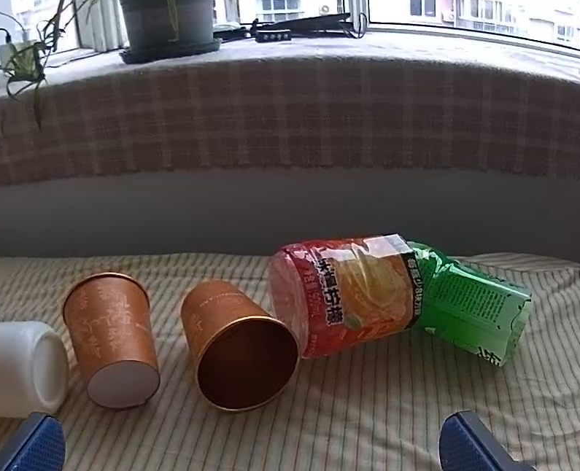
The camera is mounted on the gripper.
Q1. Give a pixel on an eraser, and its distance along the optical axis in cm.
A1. This photo doesn't show any eraser.

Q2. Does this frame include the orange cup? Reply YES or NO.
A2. YES

